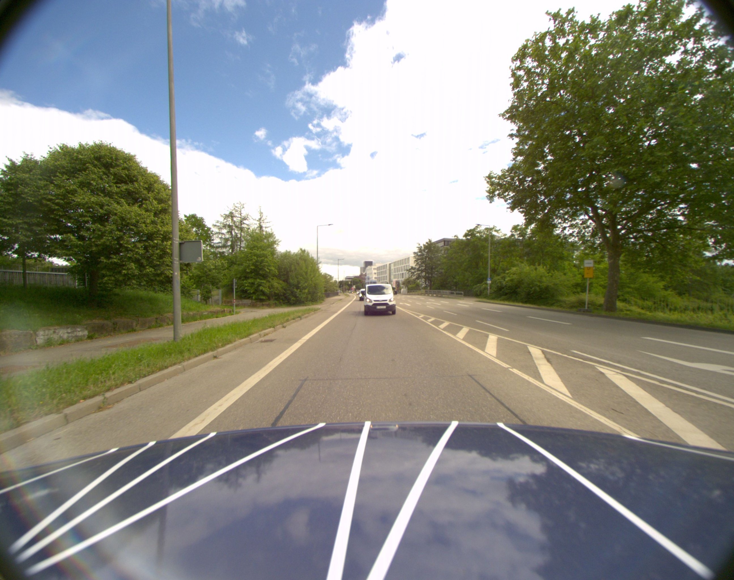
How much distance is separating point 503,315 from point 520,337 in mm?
7875

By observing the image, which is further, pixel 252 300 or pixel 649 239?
pixel 252 300

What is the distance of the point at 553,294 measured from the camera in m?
25.5

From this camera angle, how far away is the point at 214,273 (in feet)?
65.7

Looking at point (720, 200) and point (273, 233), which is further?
point (273, 233)

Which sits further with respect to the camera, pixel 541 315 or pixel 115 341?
pixel 541 315

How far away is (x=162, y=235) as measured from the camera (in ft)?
38.3

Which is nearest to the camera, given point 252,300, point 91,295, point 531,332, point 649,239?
point 531,332

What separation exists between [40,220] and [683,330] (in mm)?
24928

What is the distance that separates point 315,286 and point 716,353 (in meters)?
31.2

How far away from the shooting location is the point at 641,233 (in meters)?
13.9

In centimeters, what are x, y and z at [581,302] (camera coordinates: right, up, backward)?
(1807, -83, -2189)

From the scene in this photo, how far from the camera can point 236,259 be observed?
111 ft

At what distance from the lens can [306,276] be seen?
30.8 m

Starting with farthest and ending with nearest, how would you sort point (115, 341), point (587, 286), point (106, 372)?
point (587, 286) → point (115, 341) → point (106, 372)

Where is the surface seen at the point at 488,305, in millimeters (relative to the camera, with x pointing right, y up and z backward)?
(11351, -1180, -24409)

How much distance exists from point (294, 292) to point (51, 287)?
1957 cm

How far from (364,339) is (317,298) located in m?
24.4

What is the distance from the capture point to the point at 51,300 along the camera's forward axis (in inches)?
462

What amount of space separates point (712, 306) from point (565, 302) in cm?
4099

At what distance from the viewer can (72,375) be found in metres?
4.55

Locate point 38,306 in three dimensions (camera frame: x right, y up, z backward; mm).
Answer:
(-13816, -547, -10782)

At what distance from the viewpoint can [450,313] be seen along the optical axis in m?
17.3
